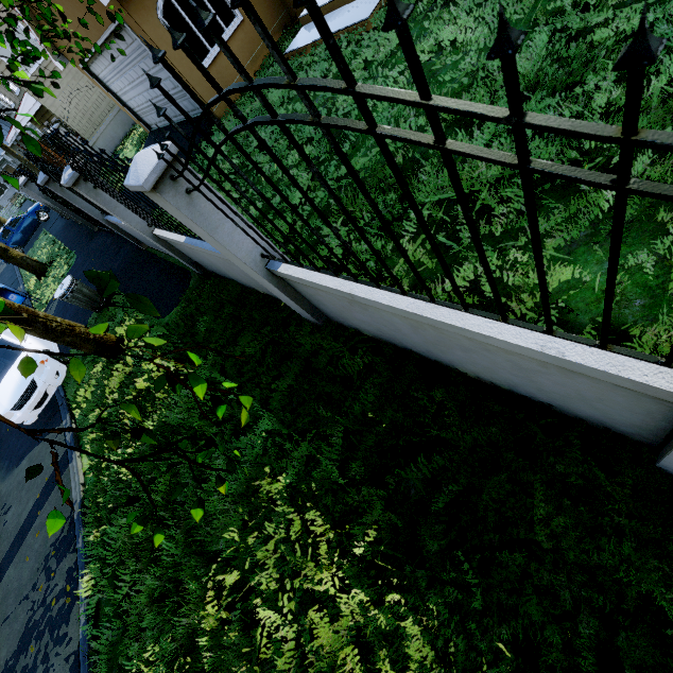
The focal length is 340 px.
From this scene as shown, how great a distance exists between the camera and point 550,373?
81.1 inches

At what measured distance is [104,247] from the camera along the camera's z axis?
11.6 meters

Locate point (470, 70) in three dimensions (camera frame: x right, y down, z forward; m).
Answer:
(1.85, -3.66, 4.69)

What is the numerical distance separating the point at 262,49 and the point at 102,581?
1303 cm

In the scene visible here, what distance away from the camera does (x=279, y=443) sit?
12.8 ft

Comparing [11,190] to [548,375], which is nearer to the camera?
[548,375]

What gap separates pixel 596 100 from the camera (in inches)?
134

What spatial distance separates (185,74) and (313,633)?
11732mm

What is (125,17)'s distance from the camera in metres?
7.96

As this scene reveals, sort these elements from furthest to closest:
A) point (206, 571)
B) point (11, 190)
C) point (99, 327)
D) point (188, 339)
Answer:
1. point (11, 190)
2. point (188, 339)
3. point (206, 571)
4. point (99, 327)

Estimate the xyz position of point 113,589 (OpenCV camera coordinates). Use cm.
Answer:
(-303, 343, 458)

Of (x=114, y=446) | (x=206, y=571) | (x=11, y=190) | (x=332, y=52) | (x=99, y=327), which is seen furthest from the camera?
(x=11, y=190)

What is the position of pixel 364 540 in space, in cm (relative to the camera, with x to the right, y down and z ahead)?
(25, 179, 297)

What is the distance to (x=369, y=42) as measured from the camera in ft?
21.8

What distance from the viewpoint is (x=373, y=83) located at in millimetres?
5958

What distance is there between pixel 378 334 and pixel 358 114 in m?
4.71

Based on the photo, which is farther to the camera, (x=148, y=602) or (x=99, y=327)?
(x=148, y=602)

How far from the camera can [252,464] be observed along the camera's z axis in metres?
3.98

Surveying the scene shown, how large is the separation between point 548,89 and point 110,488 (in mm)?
7808

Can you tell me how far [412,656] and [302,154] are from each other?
130 inches

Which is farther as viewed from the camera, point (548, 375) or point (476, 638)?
point (476, 638)

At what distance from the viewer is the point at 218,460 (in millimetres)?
4232

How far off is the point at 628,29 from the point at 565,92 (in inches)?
28.1
